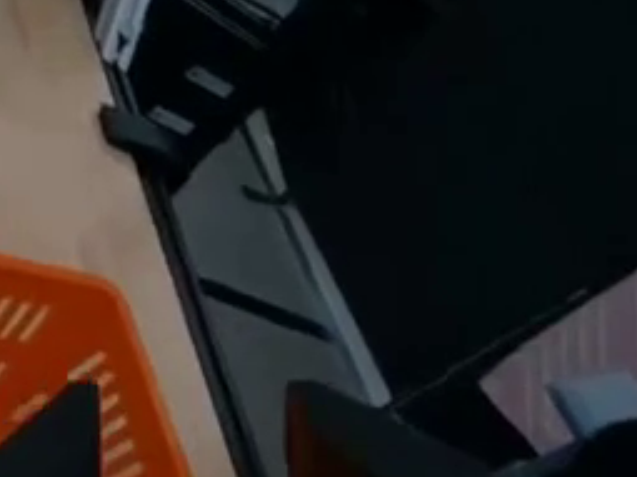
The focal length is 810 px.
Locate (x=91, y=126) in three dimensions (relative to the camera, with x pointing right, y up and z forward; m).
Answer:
(-0.118, 0.059, 0.410)

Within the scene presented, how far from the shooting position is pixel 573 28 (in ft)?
8.532

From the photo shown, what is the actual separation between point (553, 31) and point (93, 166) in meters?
2.445

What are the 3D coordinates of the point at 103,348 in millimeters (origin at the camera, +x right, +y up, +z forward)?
(-62, -32, 229)

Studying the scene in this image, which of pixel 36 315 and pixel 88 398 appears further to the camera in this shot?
pixel 36 315

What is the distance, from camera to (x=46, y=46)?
42.9cm

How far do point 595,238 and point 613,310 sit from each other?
24.6 cm

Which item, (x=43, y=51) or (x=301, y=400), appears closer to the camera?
(x=301, y=400)

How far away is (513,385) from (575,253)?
1.332 ft

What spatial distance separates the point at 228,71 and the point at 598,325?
1.806 metres

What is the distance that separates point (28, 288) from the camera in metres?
0.211

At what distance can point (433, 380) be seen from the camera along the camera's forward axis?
100.46 inches

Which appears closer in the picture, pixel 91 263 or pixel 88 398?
pixel 88 398

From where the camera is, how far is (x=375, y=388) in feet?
8.649

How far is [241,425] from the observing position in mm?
344

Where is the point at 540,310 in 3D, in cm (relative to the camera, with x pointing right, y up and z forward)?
(60.2, -20.8, 245.3)

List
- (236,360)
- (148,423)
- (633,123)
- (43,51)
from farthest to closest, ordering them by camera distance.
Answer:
(633,123), (43,51), (236,360), (148,423)

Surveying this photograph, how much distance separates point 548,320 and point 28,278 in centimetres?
230.3

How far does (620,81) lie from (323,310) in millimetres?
1072

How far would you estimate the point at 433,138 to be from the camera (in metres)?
2.781

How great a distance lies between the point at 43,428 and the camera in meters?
0.082

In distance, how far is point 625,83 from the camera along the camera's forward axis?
2479 millimetres

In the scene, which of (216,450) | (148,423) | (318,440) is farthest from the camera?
(216,450)
